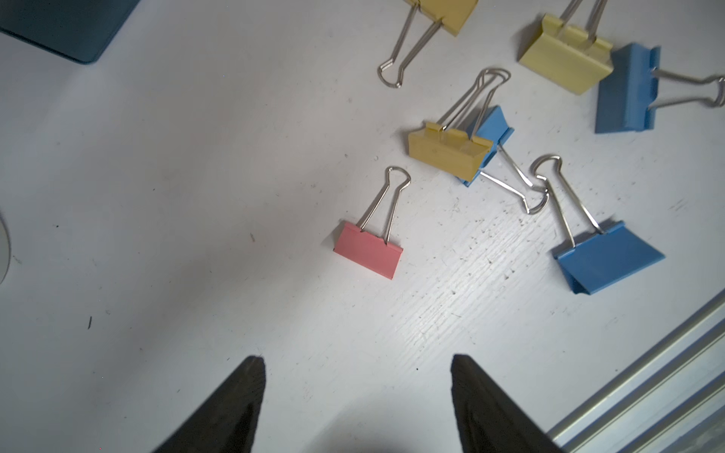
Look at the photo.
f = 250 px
Of the pink clip near (358, 246) and the blue clip near (597, 261), which would the gripper's fingertips have to travel a shorter distance to reach?
=> pink clip
If the pink clip near (358, 246) were picked up and set down at the yellow clip near (567, 55), which way would it have moved across the image: left or right?
=> right
If someone slid the yellow clip near (567, 55) over to the blue clip near (597, 261), would it travel up or down in the frame?
=> down
